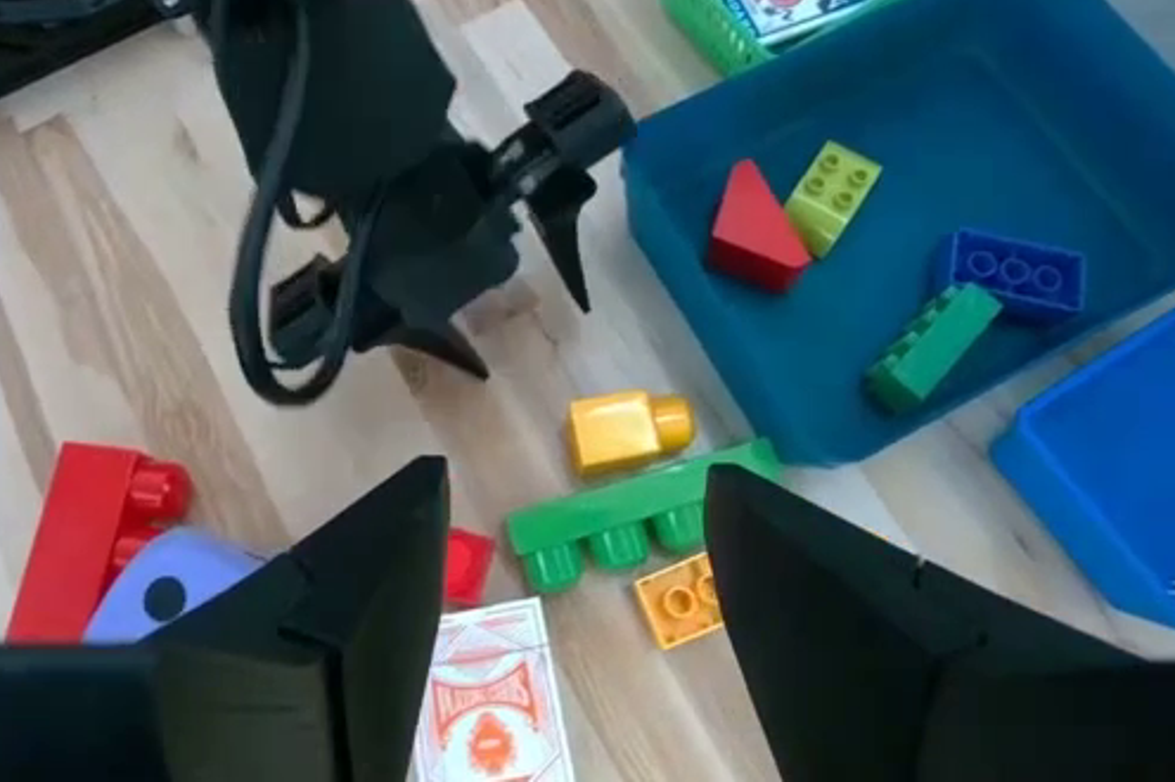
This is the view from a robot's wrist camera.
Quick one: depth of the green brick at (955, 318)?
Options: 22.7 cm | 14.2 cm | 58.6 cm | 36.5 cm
36.5 cm
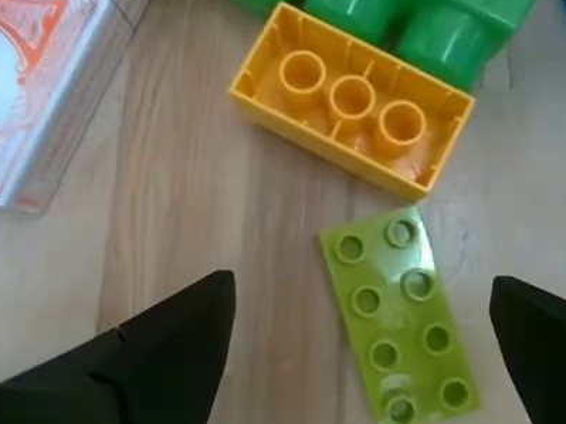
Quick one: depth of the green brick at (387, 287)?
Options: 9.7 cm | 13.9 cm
13.9 cm
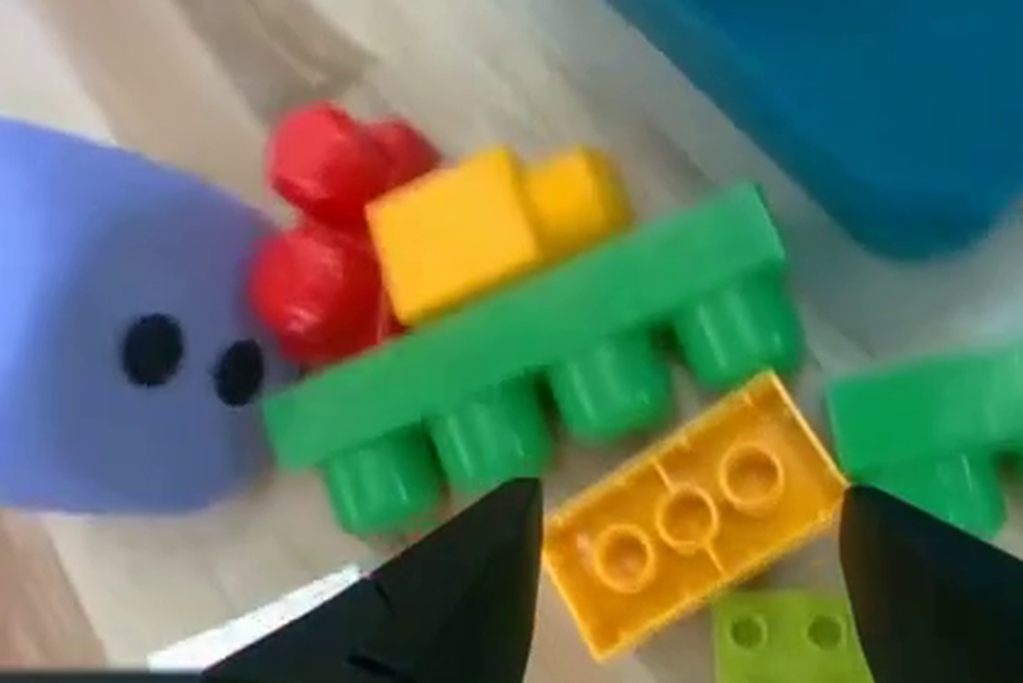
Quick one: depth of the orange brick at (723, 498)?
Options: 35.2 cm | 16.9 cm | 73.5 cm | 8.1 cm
16.9 cm
